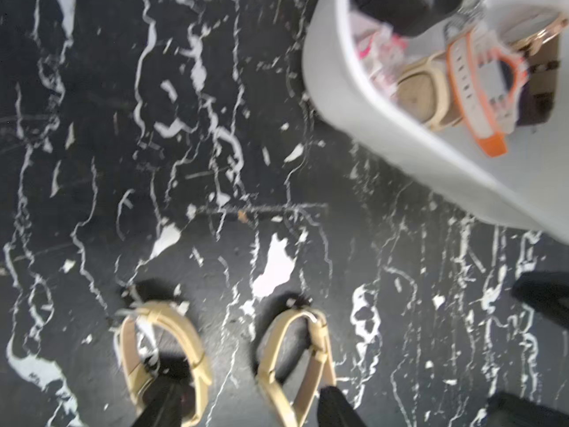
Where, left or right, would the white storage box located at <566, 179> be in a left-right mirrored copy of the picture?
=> left
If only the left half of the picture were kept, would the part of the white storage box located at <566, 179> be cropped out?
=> yes
